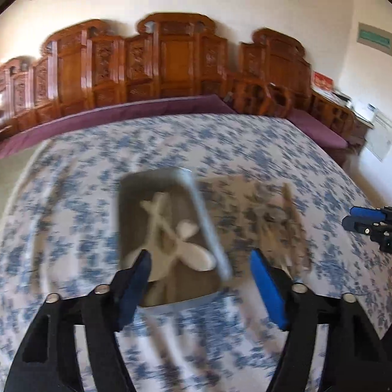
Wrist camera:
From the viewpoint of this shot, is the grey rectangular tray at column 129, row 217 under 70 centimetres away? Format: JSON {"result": true}
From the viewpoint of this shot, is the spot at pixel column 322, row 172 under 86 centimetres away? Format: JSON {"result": true}
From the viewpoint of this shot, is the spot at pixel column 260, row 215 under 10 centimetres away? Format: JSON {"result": false}
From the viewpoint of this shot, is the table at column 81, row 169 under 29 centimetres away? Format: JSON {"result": false}
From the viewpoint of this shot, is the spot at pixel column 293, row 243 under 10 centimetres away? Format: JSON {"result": false}
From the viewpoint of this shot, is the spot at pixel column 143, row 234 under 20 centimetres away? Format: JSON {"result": false}
